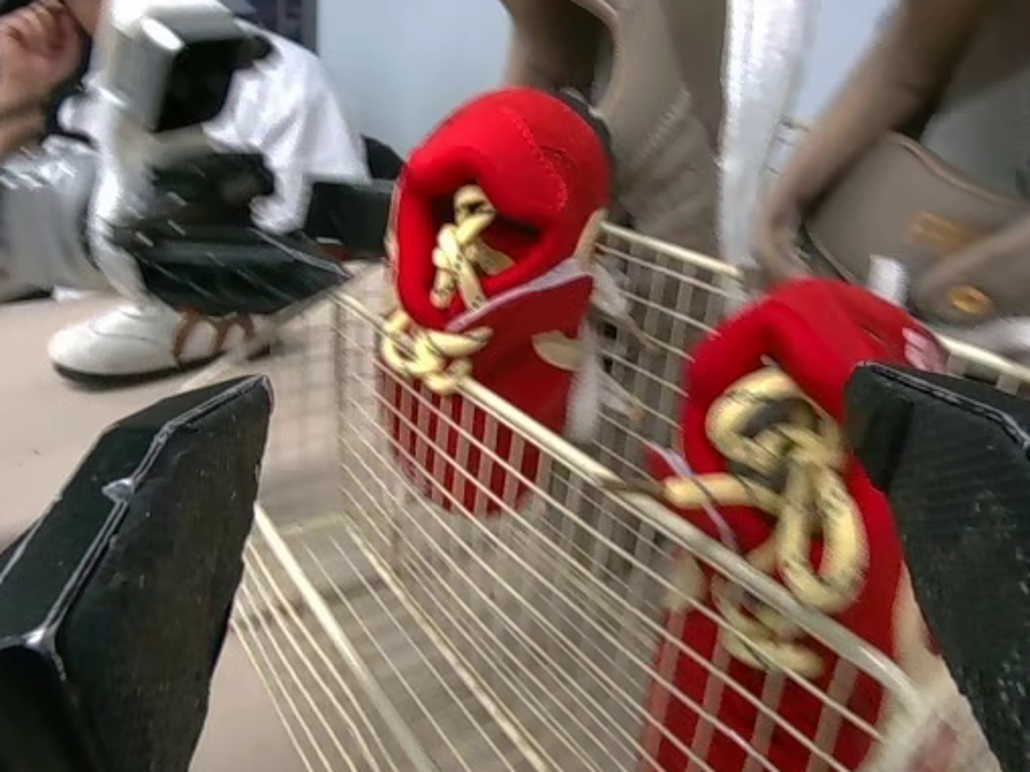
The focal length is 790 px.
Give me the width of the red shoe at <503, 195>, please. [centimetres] about 5.9 centimetres
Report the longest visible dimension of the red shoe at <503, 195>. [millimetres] about 138 millimetres
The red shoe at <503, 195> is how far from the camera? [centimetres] about 22.6 centimetres
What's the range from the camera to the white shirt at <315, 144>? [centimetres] about 92.0 centimetres
